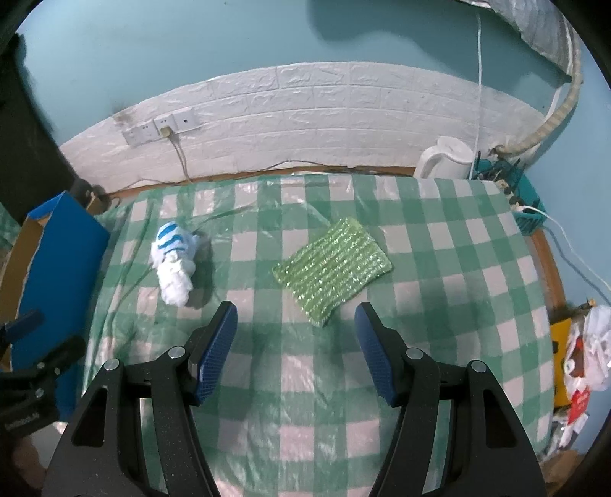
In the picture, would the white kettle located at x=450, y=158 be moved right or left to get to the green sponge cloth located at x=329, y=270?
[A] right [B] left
B
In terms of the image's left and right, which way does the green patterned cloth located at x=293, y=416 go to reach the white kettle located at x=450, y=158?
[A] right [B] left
A
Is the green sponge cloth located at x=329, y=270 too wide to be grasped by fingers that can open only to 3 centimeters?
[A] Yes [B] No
A
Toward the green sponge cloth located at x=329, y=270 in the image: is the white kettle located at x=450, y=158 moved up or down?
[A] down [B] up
A
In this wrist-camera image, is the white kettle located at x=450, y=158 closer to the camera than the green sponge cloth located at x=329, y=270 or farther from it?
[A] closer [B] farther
B
